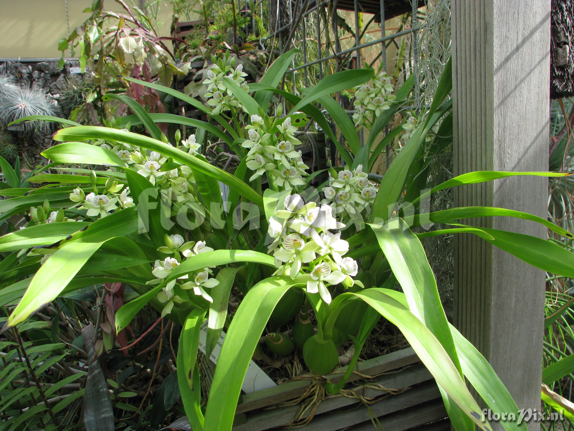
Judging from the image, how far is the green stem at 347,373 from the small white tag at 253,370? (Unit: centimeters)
8.9cm.

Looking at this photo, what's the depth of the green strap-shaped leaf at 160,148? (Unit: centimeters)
32.7cm.

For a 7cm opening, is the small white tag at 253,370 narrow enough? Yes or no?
Yes.

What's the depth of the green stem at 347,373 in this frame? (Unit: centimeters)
38.0cm.

